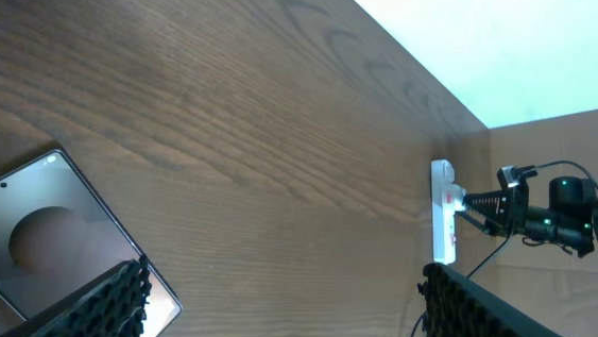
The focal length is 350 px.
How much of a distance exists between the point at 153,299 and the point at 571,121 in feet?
3.640

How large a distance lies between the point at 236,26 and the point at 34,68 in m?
0.204

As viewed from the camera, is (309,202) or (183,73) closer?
(183,73)

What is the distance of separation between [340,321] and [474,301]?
0.425 meters

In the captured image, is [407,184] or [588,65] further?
[588,65]

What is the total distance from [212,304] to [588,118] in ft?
3.492

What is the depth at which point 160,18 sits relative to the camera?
0.315m

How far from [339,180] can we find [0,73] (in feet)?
1.236

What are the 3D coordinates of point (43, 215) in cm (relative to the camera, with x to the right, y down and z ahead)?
(-17.2, 3.1, 22.8)

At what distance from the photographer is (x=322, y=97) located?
0.482m

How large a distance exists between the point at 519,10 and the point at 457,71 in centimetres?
21.1

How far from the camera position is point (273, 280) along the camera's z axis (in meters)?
0.382

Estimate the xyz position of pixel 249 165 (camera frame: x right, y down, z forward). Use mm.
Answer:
(-54, -4, 373)

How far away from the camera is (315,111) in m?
0.469

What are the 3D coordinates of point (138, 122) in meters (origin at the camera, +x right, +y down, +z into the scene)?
(-0.137, -0.039, 0.291)

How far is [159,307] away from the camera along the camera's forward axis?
0.915 feet

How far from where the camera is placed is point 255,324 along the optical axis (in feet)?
1.175

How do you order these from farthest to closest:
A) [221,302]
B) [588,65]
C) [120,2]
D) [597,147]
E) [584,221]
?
[597,147] → [588,65] → [584,221] → [221,302] → [120,2]

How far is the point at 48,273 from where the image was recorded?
228 mm

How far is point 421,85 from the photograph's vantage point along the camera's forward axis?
0.740 meters

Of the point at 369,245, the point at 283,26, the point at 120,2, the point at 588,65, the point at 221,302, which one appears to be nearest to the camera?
the point at 120,2

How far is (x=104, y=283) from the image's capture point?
78 mm

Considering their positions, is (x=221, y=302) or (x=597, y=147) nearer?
(x=221, y=302)
